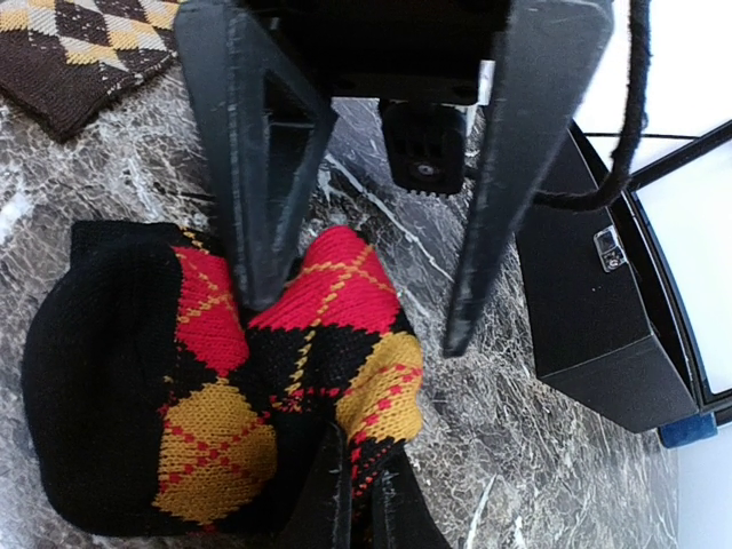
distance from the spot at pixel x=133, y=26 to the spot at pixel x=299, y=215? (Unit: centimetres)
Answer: approx. 11.8 centimetres
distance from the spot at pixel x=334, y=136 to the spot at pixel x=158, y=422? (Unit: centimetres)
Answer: approx. 15.5 centimetres
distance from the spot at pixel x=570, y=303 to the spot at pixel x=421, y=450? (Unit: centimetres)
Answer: approx. 14.5 centimetres
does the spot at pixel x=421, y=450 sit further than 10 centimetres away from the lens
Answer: yes
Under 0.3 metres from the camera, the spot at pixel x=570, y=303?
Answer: yes
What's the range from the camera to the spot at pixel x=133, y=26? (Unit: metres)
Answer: approx. 0.126 metres
